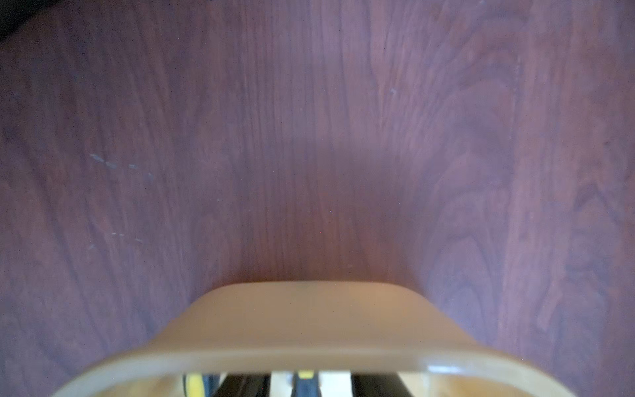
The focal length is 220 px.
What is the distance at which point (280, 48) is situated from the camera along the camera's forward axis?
4.26 inches

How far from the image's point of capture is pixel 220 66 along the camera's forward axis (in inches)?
4.30

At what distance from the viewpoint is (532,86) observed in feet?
0.359

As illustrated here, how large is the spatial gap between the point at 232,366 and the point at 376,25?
5.43 inches

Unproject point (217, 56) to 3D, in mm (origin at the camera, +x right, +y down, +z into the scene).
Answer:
(-47, -68, 109)

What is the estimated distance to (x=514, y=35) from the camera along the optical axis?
107mm

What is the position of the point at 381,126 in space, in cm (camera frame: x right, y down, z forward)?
(3.5, -3.7, 11.2)

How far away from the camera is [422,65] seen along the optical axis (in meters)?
0.109

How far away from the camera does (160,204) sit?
0.117 meters

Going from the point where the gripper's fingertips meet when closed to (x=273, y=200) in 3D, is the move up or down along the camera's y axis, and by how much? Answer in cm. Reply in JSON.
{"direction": "up", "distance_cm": 5.3}

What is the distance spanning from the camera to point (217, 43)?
0.108 metres

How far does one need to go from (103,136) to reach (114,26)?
5.0cm

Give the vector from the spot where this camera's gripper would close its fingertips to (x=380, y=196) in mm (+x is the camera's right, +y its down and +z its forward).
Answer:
(35, -54, 21)

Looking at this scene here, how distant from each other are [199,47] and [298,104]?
0.178 feet

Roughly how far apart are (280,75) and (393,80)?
0.183ft

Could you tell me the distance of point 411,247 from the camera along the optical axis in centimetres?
11.9

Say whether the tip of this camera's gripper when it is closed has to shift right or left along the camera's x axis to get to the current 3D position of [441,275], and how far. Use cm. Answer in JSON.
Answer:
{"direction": "right", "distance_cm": 7.0}

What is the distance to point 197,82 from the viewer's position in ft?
0.362

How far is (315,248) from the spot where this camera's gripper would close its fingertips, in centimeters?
3.7

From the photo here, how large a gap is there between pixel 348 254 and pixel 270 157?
63 mm

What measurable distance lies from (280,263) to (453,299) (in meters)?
0.097

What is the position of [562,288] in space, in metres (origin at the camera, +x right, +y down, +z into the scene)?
(0.137, 0.043, 0.121)
